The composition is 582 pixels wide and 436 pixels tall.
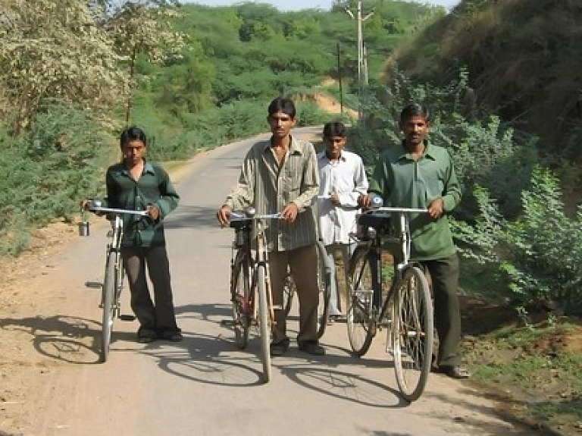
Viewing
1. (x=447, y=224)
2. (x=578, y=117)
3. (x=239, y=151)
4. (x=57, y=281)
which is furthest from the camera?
(x=239, y=151)

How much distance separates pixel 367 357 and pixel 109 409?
6.95 feet

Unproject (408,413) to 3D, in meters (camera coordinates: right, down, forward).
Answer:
(0.72, 1.19, 5.30)

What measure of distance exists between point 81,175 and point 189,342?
421 inches

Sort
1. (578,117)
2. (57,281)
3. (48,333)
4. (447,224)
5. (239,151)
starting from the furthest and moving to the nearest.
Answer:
(239,151), (578,117), (57,281), (48,333), (447,224)

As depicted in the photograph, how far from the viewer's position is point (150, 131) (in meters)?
48.3

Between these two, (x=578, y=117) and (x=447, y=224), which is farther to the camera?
(x=578, y=117)

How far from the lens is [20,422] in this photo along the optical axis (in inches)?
208

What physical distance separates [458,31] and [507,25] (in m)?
1.99

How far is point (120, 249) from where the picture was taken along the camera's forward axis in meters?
7.01

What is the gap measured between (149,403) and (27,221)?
912 centimetres

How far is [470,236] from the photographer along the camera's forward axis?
770cm

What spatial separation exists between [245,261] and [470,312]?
266cm

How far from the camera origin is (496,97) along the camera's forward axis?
18219 millimetres

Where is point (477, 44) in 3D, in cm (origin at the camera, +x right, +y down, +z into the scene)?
(423, -394, 1972)

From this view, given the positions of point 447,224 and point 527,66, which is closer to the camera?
point 447,224

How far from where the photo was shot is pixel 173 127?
212 feet

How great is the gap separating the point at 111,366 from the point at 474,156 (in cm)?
795

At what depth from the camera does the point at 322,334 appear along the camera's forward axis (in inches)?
276

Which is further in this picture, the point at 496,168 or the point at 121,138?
the point at 496,168

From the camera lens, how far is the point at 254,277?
20.9 ft

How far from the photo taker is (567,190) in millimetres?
13273

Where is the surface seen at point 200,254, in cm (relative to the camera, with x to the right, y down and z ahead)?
(-128, 51, 1227)
